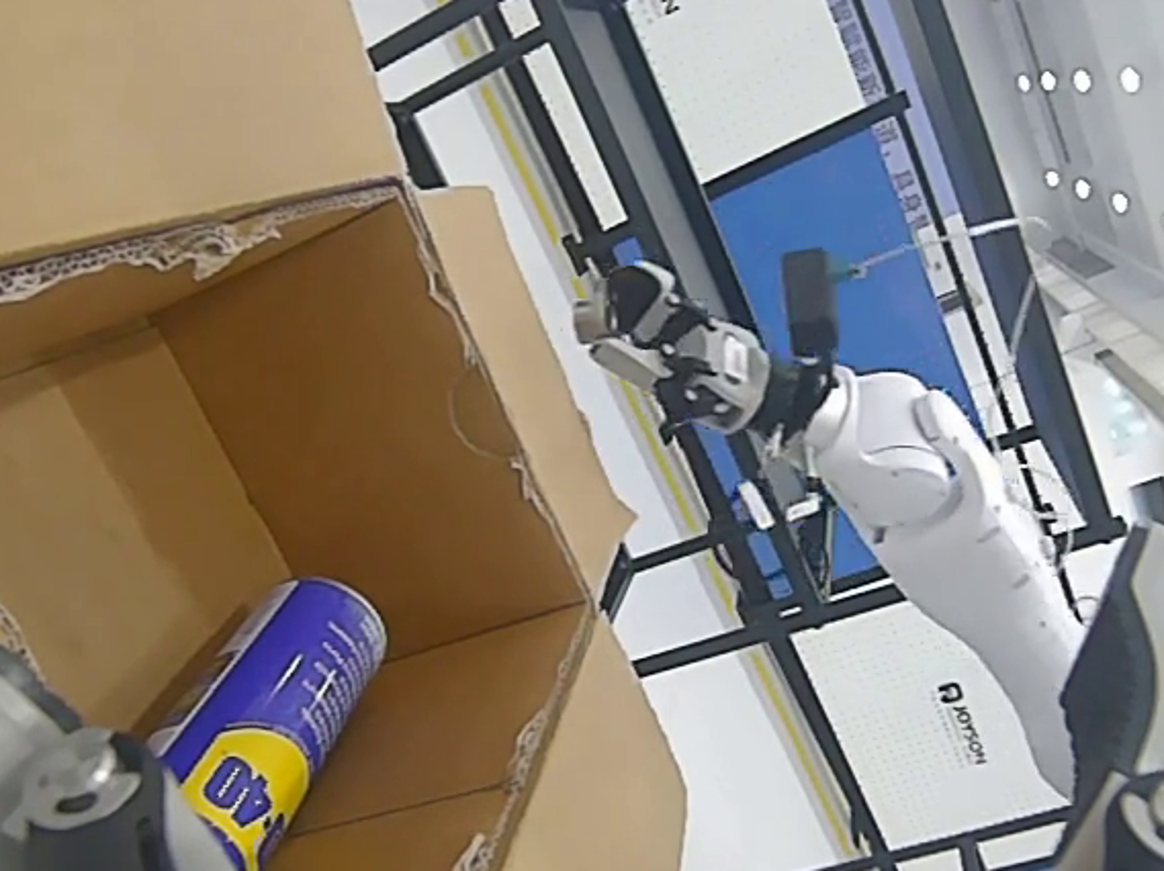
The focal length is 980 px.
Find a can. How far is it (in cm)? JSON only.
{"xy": [285, 683], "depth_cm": 40.0}
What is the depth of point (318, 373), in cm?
47.6
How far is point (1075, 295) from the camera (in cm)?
626.3
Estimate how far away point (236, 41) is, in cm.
32.3
